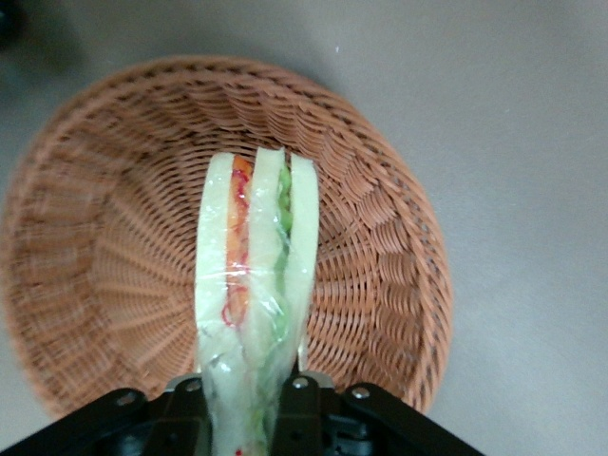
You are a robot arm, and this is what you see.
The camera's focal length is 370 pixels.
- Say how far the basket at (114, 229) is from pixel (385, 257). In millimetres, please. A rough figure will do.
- 197 millimetres
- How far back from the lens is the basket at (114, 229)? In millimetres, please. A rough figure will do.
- 272 millimetres
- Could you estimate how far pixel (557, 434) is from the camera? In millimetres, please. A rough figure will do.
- 261 millimetres
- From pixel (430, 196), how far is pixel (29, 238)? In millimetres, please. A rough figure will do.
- 272 millimetres
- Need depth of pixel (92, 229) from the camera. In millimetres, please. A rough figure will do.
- 273 millimetres
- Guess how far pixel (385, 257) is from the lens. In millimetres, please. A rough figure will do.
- 236 millimetres
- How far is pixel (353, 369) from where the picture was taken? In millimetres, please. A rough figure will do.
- 264 millimetres
